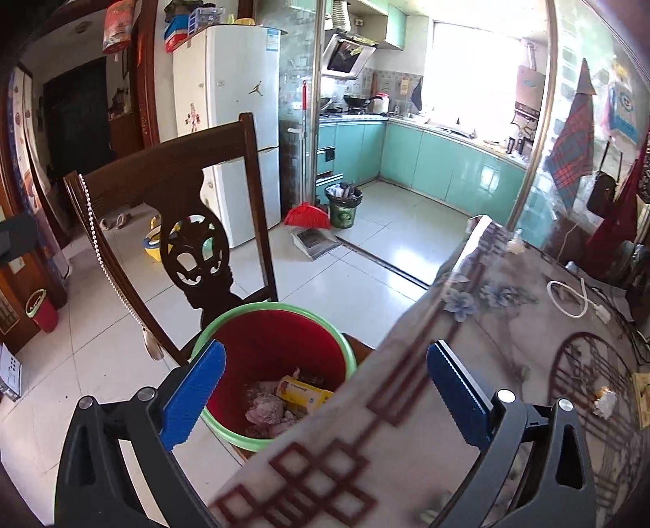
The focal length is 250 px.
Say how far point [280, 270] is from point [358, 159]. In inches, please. 58.3 in
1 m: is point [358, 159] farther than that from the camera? yes
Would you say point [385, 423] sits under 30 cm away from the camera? yes
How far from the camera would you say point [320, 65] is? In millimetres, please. 1091 mm
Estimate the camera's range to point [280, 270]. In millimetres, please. 1493 mm
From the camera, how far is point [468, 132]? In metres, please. 2.041 m
